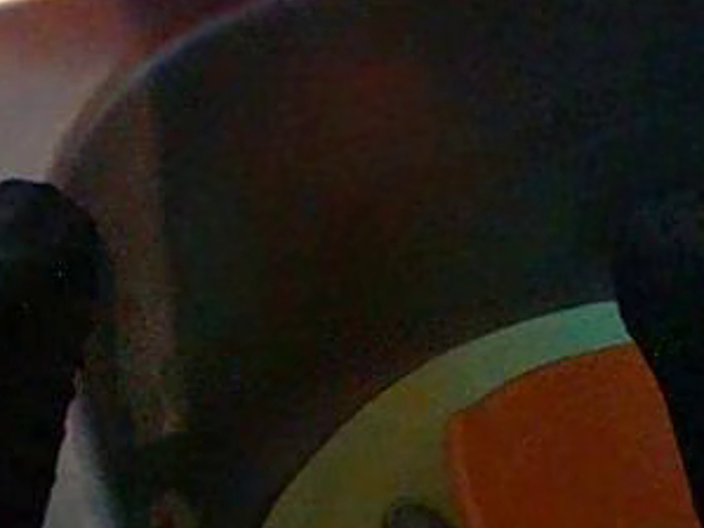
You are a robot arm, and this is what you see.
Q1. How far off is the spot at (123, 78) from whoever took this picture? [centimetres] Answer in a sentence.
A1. The depth of the spot at (123, 78) is 22.5 centimetres.

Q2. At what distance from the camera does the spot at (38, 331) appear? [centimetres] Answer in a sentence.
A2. The estimated depth of the spot at (38, 331) from the camera is 8.4 centimetres.

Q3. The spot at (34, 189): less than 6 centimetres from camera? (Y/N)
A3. N

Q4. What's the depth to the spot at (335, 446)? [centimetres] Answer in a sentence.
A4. The spot at (335, 446) sits 32.9 centimetres from the camera.

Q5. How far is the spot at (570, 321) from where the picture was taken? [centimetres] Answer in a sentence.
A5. The distance from the camera to the spot at (570, 321) comes out to 35.9 centimetres.

